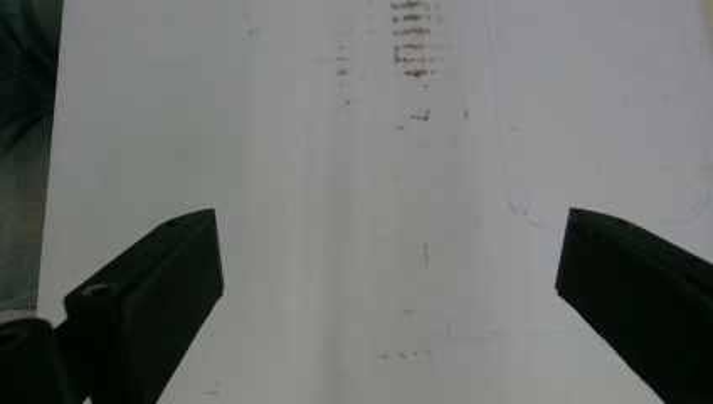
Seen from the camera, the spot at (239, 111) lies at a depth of 247 mm.
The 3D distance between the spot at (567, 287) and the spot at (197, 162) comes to 220 mm.
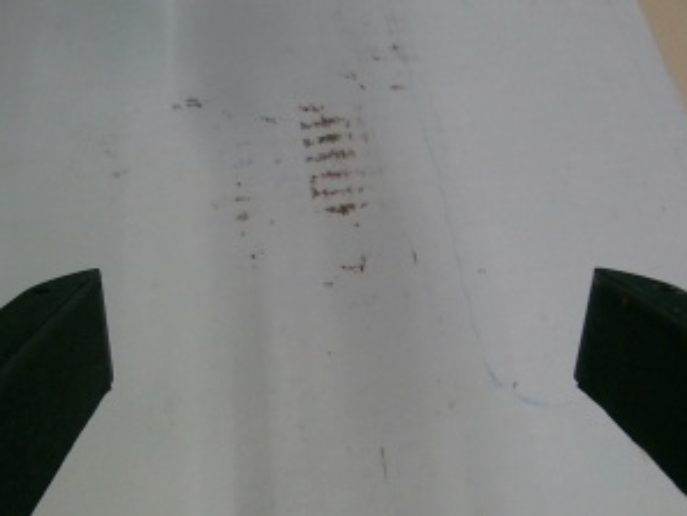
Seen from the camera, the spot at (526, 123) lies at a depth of 335 mm.
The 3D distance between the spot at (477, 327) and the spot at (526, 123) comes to 144 mm.
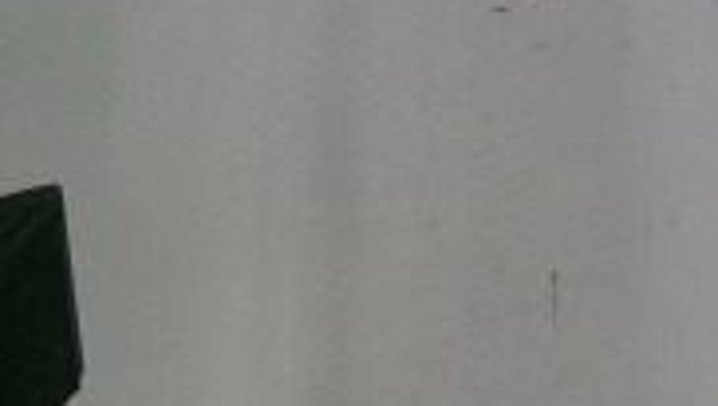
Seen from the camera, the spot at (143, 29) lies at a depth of 254 mm.
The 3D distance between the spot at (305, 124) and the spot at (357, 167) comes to 20 mm.
